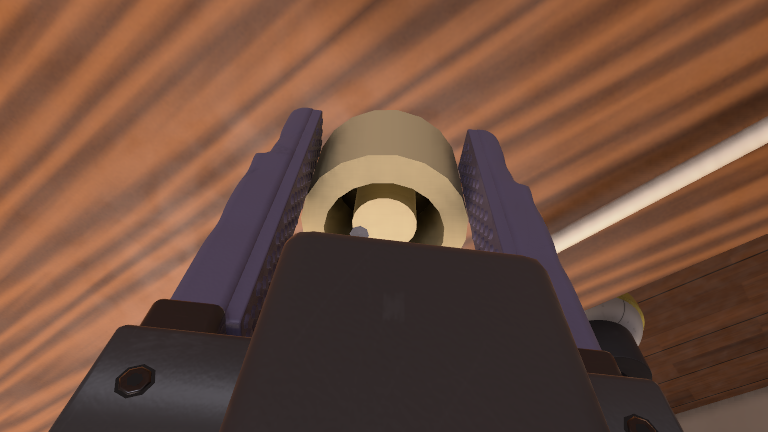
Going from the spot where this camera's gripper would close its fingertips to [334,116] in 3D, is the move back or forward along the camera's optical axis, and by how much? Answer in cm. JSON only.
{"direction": "forward", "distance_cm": 8.3}

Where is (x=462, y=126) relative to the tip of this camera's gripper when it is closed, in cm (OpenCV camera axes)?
(4.1, -2.2, 8.4)

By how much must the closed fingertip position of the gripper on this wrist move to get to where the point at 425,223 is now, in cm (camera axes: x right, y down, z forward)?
(1.3, 3.2, 0.5)

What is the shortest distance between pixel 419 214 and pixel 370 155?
5.4 cm

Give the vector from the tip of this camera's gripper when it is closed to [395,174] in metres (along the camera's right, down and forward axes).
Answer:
(0.000, 0.016, -0.033)

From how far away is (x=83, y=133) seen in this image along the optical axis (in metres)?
0.261

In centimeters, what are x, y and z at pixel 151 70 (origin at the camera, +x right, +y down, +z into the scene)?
(-12.6, -7.9, 23.8)

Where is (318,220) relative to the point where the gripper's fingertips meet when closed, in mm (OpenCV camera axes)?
(-25, 30, -22)

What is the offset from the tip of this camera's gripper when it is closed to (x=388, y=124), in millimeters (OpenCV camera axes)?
(-2, -2, -16)

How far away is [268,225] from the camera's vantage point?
10.2cm

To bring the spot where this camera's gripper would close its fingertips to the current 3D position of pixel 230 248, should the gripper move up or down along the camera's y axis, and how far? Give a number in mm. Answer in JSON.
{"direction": "down", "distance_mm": 36}

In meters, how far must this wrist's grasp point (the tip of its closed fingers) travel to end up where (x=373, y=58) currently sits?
0.084

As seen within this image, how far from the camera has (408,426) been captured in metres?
0.033

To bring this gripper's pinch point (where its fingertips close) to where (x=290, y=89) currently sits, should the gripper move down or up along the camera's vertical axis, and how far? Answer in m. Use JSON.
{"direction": "up", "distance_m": 0.041}

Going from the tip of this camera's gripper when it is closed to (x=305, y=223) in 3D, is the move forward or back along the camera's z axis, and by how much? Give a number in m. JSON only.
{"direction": "back", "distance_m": 0.019}

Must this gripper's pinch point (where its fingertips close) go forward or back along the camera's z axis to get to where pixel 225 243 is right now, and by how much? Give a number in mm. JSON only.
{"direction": "back", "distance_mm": 72}

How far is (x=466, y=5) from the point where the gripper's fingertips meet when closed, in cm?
9.5

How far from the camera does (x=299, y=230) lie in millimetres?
297

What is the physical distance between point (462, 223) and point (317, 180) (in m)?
0.049

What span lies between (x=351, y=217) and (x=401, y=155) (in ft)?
0.171
